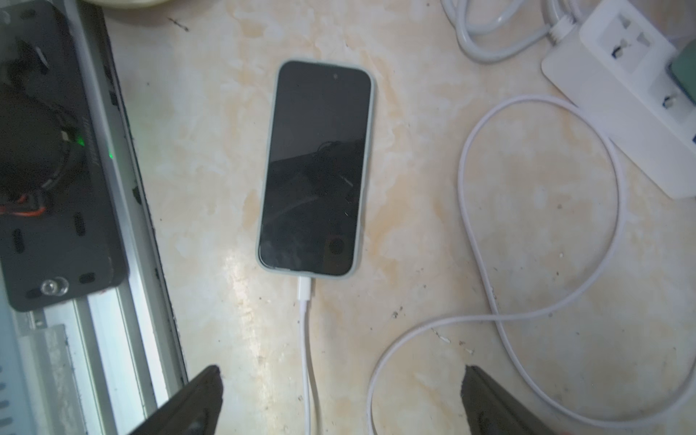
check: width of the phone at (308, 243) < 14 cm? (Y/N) Y.
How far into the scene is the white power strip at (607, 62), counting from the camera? 17.0 cm.
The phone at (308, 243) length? 15.0 cm.
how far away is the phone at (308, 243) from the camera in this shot 18.0 cm.
